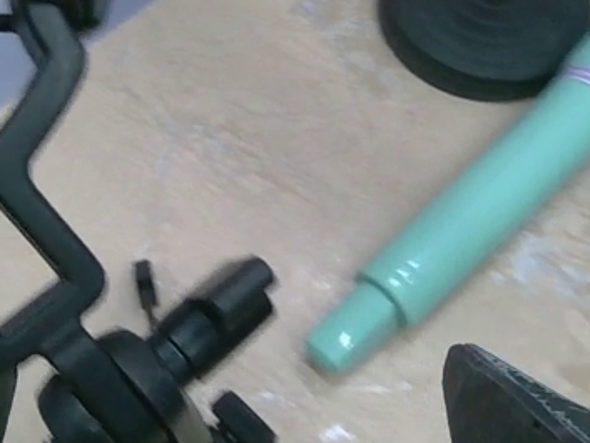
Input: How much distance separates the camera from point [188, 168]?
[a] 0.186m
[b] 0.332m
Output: b
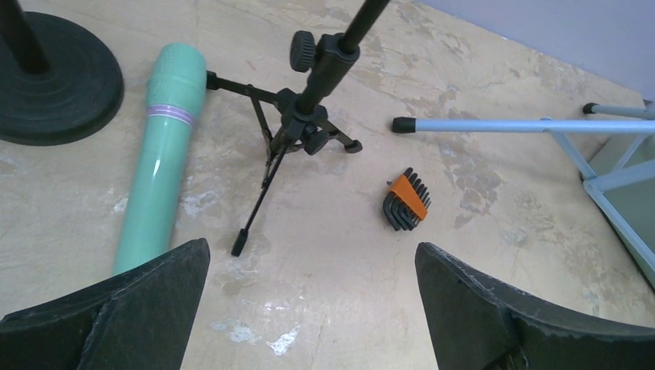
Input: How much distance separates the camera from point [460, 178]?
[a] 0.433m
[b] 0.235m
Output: a
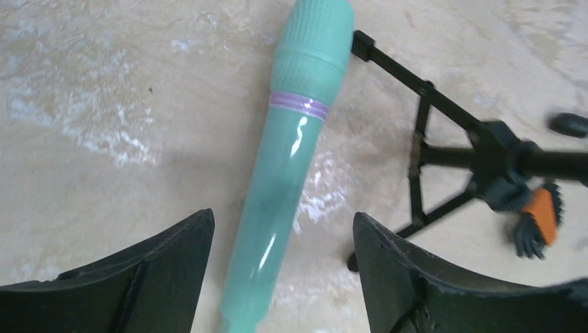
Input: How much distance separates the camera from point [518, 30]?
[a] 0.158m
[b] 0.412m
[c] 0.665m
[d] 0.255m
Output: d
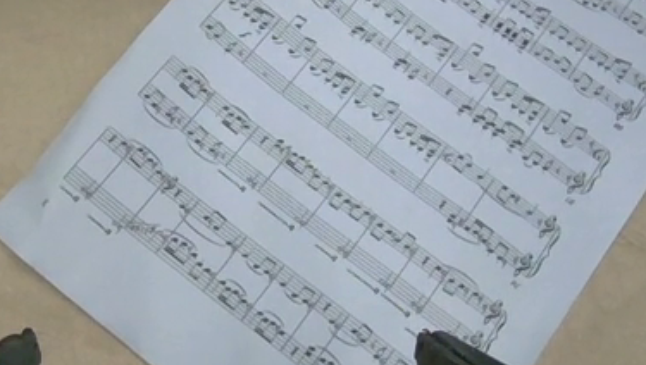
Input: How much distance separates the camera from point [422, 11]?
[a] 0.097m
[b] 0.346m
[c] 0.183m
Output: b
